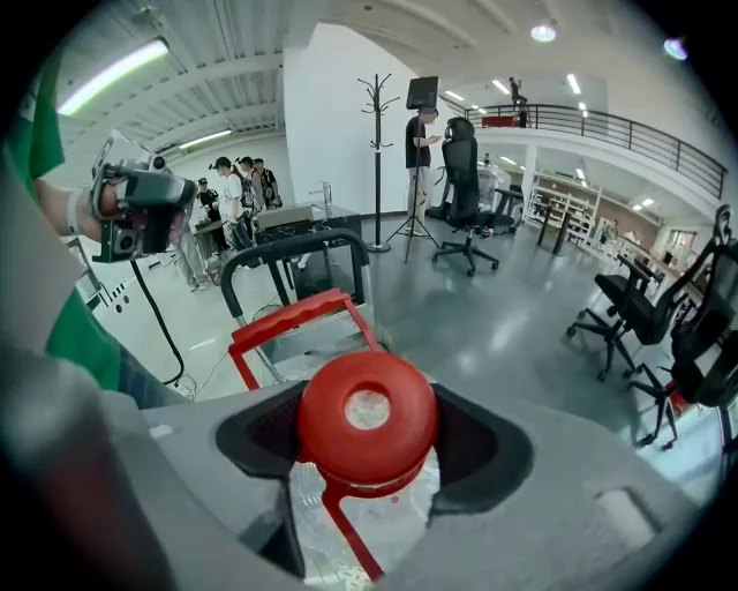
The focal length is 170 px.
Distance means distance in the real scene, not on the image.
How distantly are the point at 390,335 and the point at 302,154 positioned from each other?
2.590 m

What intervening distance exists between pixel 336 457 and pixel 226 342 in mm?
1673

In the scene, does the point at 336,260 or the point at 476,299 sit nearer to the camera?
the point at 476,299

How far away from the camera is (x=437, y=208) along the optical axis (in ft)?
9.838

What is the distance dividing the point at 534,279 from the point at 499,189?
977 millimetres

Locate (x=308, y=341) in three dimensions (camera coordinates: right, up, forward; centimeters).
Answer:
(-25.7, -17.9, 66.9)

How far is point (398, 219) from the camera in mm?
2914

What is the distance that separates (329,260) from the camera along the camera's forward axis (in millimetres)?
1526

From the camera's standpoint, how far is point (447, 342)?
855 mm

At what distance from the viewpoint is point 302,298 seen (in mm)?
1082

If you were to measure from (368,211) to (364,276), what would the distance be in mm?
2639

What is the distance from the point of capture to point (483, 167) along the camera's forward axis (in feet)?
6.447

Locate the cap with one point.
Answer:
[366, 413]

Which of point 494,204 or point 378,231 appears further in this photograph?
point 494,204

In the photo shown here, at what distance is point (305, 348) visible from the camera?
0.681 m

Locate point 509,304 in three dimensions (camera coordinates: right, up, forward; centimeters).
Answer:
(99.5, -5.4, 107.8)

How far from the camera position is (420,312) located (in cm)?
104.7

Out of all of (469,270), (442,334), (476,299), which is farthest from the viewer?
(469,270)
